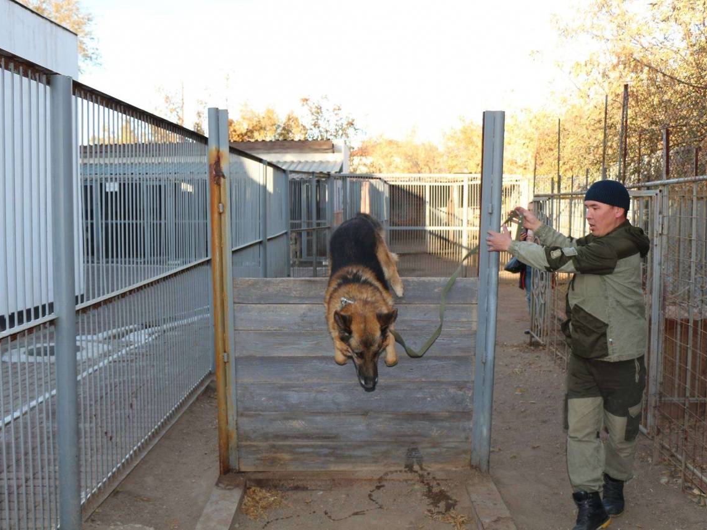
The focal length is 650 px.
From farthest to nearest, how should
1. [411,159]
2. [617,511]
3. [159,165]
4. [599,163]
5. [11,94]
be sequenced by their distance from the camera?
[411,159], [599,163], [159,165], [617,511], [11,94]

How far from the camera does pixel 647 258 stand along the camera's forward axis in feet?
18.9

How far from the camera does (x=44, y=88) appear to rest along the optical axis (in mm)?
3558

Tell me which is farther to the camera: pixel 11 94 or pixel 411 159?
pixel 411 159

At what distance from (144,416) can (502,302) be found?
9642mm

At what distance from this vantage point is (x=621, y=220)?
13.6 ft

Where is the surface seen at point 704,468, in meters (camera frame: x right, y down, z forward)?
(2.56, 1.48, 4.79)

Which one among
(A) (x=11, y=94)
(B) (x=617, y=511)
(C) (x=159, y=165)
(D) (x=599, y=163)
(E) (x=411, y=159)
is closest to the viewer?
(A) (x=11, y=94)

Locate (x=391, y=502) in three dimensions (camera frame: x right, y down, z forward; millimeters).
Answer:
(260, 1630, 4480)

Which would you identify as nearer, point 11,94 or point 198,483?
point 11,94

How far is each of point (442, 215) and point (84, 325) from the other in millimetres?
14175

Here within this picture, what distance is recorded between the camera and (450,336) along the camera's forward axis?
480 cm

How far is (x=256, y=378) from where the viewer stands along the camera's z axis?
15.7ft

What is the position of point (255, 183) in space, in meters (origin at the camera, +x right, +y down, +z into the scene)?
(-1.27, -1.06, 8.41)

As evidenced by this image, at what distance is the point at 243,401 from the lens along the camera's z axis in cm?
480

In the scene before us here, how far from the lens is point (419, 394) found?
4800 millimetres

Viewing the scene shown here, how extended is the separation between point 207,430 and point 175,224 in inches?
75.5

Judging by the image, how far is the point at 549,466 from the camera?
206 inches

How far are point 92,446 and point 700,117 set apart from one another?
41.4 ft

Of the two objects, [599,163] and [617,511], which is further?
[599,163]

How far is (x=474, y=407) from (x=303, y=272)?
8031 millimetres

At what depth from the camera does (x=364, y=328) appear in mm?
4384

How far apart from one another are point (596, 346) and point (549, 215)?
17.5 ft
